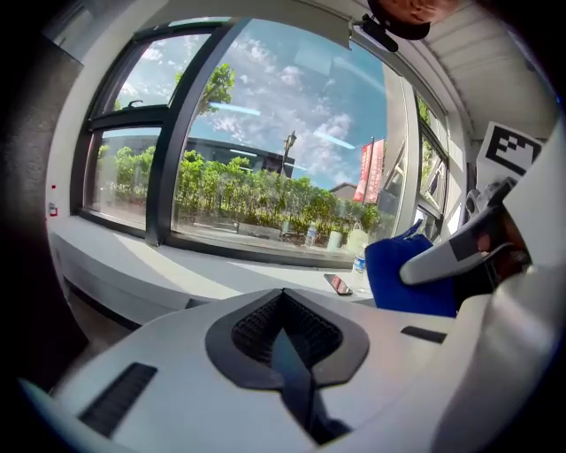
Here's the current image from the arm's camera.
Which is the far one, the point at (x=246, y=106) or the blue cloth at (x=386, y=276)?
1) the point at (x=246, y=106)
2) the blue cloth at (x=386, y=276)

1

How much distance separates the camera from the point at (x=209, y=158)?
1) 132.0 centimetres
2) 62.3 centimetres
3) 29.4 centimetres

2

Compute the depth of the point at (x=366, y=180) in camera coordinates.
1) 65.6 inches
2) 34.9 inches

2

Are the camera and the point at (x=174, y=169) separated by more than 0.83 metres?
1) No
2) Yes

1

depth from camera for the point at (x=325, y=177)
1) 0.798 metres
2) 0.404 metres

1

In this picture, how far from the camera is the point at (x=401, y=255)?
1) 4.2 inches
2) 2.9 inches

1

